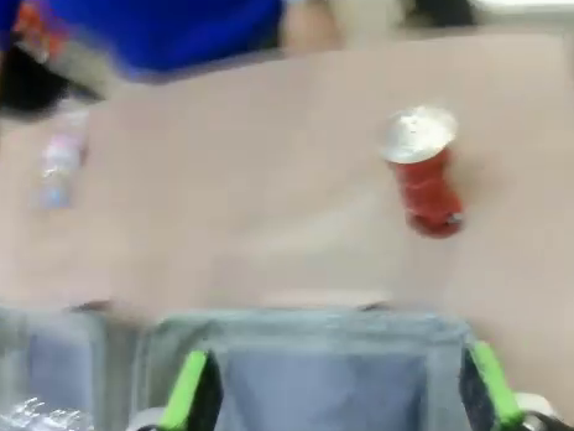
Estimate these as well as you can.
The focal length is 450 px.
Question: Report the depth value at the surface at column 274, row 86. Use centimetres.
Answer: 52.8

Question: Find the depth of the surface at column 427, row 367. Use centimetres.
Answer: 35.3

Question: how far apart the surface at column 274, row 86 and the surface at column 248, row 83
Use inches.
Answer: 1.5

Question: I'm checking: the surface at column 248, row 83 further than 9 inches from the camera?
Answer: yep

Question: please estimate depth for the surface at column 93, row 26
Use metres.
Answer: 0.550

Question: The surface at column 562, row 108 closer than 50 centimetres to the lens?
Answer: yep

